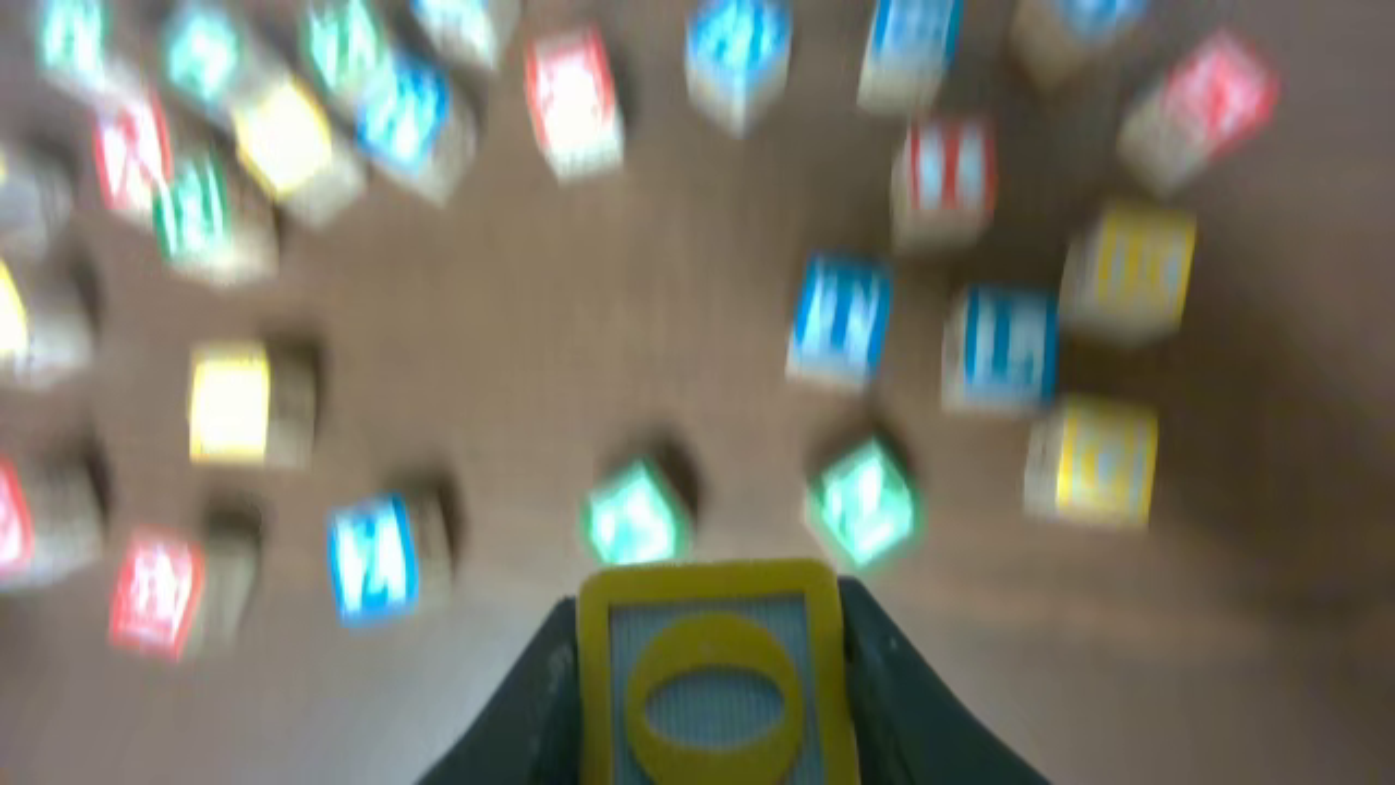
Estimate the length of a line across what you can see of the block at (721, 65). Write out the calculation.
Actual size ≈ 3.9 cm
Endpoints: (684, 63), (787, 71)
Size in pixels = sqrt((787 - 684)^2 + (71 - 63)^2) = 103 px
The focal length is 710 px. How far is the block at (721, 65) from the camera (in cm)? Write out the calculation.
Distance = focal length * actual size / size in pixels = 710 * 3.9 / 103 = 26.9 cm
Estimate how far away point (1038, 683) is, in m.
0.252
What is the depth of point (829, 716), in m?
0.076
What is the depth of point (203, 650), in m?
0.276
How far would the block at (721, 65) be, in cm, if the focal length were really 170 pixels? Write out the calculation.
Distance = focal length * actual size / size in pixels = 170 * 3.9 / 103 = 6.4 cm
